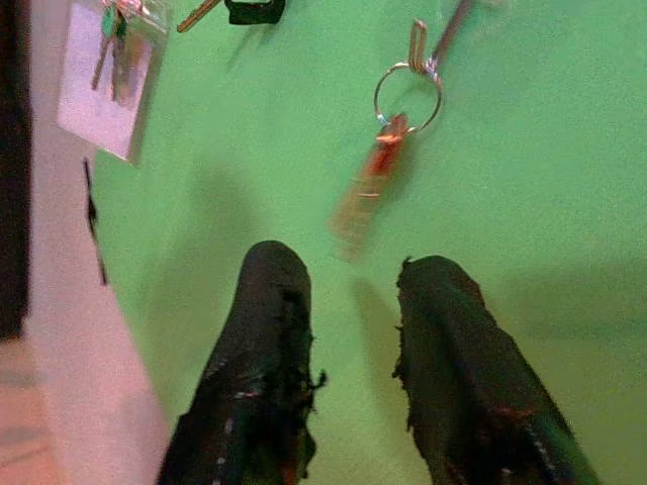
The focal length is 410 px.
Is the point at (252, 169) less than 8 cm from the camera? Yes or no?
No.
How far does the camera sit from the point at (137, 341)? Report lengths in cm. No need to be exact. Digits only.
30
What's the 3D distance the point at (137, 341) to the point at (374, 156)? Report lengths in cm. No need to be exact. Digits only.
24
